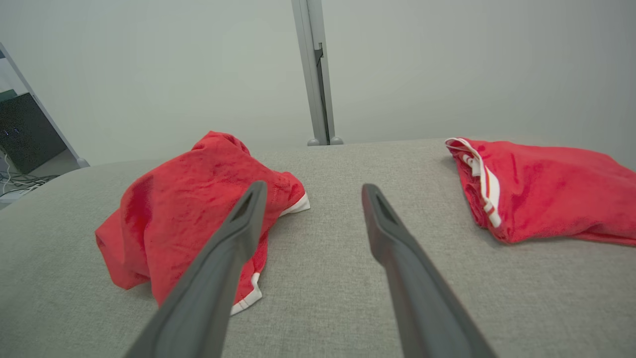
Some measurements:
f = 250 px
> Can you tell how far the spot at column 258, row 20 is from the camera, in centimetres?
Somewhere near 60 centimetres.
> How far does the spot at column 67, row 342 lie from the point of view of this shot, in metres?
Close to 0.20 metres.
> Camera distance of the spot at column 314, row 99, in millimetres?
It's about 687 millimetres away.
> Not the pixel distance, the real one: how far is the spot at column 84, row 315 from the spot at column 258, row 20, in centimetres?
About 65 centimetres apart.
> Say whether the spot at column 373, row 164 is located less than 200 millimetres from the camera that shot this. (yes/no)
No
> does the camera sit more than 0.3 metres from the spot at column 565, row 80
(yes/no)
Yes
